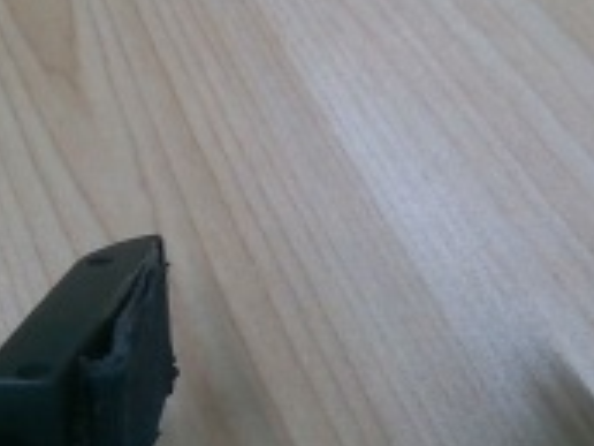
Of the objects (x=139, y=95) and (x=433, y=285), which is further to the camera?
(x=139, y=95)

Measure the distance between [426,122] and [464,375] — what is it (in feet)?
0.156

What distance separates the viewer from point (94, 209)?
12.7 centimetres

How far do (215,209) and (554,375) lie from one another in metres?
0.060

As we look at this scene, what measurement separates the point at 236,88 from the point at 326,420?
0.064 m

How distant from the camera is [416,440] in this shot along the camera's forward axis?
107 millimetres

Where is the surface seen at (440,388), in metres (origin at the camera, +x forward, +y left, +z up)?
(0.110, -0.021, -0.025)

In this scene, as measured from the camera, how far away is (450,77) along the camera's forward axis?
5.55 inches

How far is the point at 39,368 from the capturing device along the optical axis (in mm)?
64

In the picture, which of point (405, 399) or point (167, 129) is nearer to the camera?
point (405, 399)

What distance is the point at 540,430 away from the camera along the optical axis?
0.107m

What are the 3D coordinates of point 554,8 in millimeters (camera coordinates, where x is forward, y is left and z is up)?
(150, -52, 43)

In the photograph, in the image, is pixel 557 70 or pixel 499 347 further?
pixel 557 70

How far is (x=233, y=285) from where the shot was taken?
12.0 cm

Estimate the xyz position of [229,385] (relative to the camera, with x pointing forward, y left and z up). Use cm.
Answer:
(11.1, 1.0, -2.4)

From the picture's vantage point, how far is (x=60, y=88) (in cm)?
14.1

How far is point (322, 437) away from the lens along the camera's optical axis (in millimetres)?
107

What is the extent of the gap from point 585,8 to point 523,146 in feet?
0.129

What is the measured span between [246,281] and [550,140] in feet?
0.198

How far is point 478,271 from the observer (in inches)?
4.73

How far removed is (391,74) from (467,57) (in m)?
0.016
